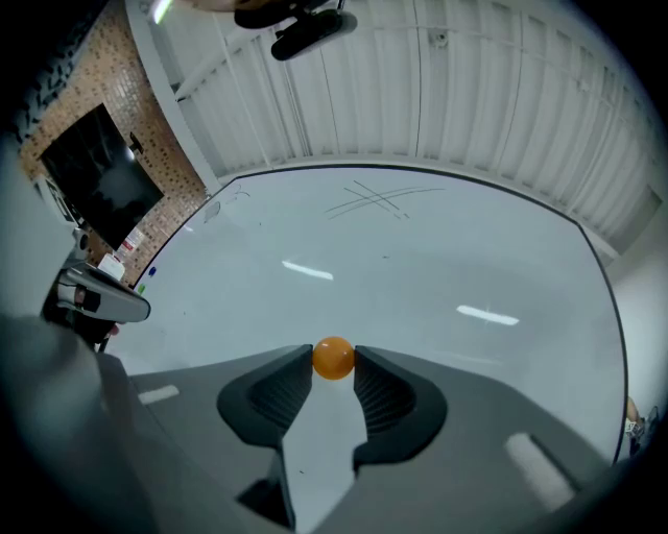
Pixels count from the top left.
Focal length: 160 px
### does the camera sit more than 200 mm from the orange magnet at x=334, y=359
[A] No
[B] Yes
[A] No

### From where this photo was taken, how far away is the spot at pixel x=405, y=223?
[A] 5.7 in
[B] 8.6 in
[B] 8.6 in

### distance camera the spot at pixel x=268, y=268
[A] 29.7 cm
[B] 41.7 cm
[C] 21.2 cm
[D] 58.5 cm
[C] 21.2 cm

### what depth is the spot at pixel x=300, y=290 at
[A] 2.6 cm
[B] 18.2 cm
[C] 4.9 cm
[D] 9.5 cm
[B] 18.2 cm

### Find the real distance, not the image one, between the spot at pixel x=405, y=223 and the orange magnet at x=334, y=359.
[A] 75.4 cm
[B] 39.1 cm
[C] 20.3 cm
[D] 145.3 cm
[C] 20.3 cm

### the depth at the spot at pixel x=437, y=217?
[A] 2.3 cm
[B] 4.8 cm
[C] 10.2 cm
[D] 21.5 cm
[D] 21.5 cm

